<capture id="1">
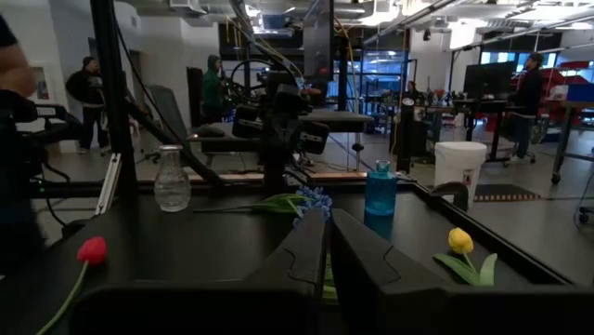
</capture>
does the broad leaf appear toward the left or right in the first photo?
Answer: right
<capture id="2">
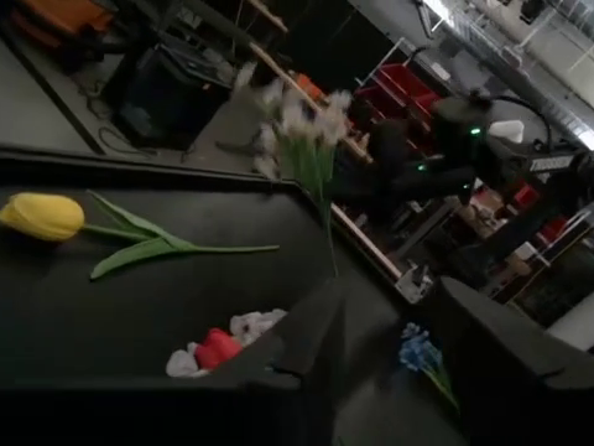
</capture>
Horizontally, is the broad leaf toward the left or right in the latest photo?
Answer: left
